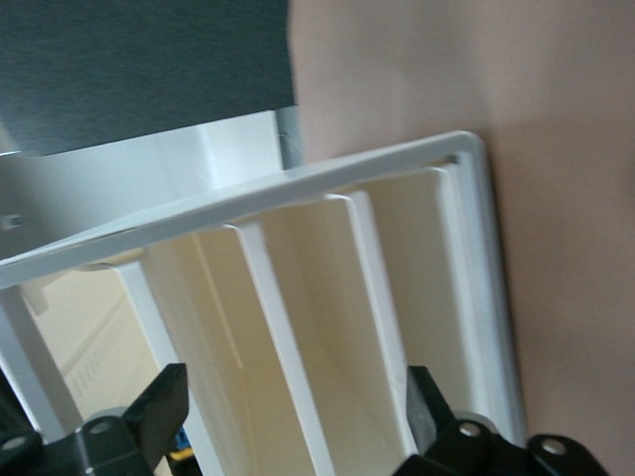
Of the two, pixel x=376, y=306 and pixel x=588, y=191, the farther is pixel x=376, y=306.
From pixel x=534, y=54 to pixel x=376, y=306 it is 0.17 m.
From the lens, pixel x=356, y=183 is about 0.23 m away.
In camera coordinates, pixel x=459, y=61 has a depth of 0.25 m.
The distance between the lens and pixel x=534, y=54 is 0.20 m.
